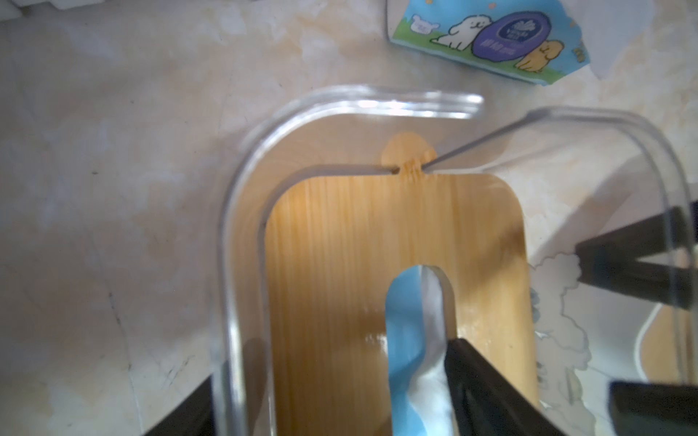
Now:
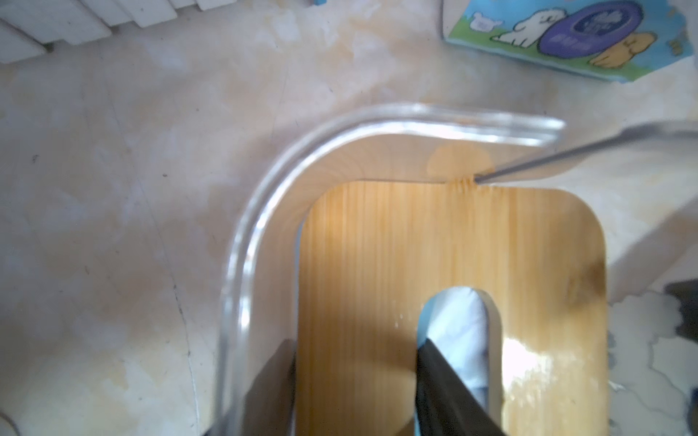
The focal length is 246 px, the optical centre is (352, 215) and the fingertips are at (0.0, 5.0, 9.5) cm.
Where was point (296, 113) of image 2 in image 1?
[244, 107]
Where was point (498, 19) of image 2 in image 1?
[435, 22]
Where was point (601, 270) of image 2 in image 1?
[521, 238]
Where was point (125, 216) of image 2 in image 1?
[44, 219]
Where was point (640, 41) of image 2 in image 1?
[552, 48]
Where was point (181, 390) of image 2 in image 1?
[121, 409]
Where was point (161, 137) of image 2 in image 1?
[89, 131]
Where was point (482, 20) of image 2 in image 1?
[421, 23]
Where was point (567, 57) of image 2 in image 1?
[497, 60]
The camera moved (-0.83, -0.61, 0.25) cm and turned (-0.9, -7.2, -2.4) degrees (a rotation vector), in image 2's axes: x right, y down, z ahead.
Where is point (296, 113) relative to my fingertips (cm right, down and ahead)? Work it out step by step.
Match in image 1: (244, 107)
Lens distortion: small
With the camera's turn undone = (244, 107) rotated by (0.9, 7.2, 2.4) degrees = (283, 104)
Parallax in x = 283 − 296 = -13 px
Pixels from centre = 283 − 352 = -69 px
Depth = (focal length × move right − pixels from centre × move ahead) / parallax = (246 × (-0.83) − (-69) × 0.25) / (-13) = (-204.18 − (-17.25)) / (-13) = -186.93 / (-13) = 14.4 cm
Right of the camera ≈ -3.3 cm
Down from the camera ≈ -5.6 cm
Offset = (right, down, depth) − fingertips = (-3.3, -5.6, 14.4) − (0.0, 5.0, 9.5) = (-3.3, -10.6, 4.9) cm
Between the fingers? no
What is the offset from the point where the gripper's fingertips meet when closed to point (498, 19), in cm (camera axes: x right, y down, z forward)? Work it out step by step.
Match in image 1: (435, 22)
Lens distortion: small, but non-square pixels can throw off triangulation
Depth by eye ≈ 12.8 cm
Right of the camera ≈ 7.6 cm
Down from the camera ≈ -9.6 cm
Offset = (right, down, depth) − fingertips = (7.6, -9.6, 12.8) − (0.0, 5.0, 9.5) = (7.6, -14.6, 3.3) cm
Between the fingers? no
